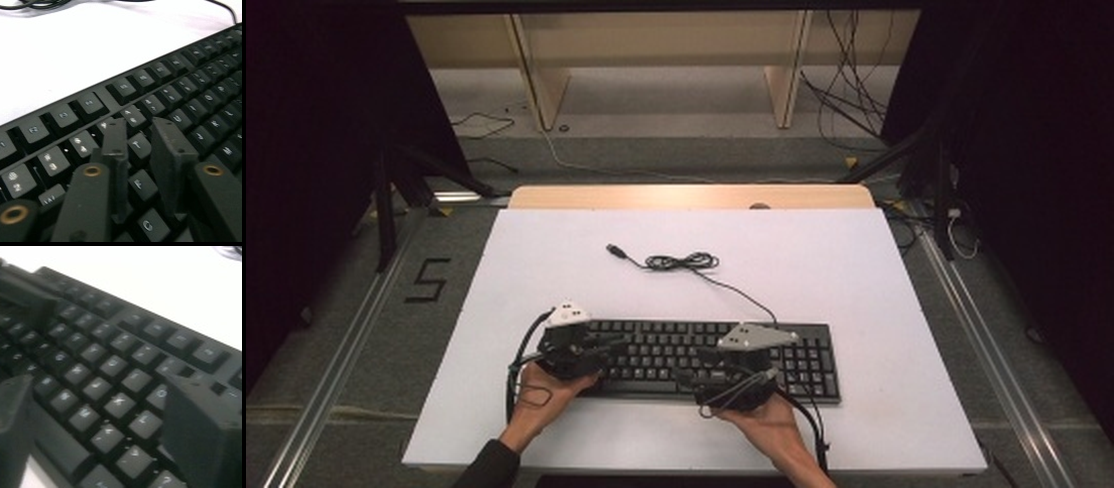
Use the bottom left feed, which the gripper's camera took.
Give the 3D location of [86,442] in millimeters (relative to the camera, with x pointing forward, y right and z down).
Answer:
(160, -19, 41)

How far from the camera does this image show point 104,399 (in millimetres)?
174

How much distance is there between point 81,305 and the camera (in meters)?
0.241

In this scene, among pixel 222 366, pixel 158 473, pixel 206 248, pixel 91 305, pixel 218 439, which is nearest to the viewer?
pixel 218 439

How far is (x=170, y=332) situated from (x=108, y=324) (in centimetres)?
4.4

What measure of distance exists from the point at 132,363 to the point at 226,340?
0.072m

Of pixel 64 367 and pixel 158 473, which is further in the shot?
pixel 64 367

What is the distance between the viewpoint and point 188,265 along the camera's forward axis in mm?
288

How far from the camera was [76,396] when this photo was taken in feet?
0.602

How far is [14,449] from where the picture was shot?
6.9 centimetres

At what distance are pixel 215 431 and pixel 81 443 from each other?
0.331ft

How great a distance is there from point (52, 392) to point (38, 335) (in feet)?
0.188

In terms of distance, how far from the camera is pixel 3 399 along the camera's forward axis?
0.078 metres

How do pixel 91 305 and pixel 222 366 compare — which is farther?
pixel 91 305

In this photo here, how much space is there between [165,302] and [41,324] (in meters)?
0.113

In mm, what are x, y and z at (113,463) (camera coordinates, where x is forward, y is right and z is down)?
(149, -4, 48)

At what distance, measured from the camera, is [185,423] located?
0.089m

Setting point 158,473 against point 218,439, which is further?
point 158,473

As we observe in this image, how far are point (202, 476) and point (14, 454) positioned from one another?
49mm

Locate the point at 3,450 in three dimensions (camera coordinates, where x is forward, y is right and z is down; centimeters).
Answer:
(6.5, -2.7, 2.0)

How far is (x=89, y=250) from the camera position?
338 mm

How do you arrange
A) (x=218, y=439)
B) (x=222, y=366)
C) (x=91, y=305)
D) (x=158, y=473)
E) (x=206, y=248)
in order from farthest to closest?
1. (x=206, y=248)
2. (x=91, y=305)
3. (x=222, y=366)
4. (x=158, y=473)
5. (x=218, y=439)

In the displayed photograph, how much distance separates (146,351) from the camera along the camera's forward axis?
0.191 meters
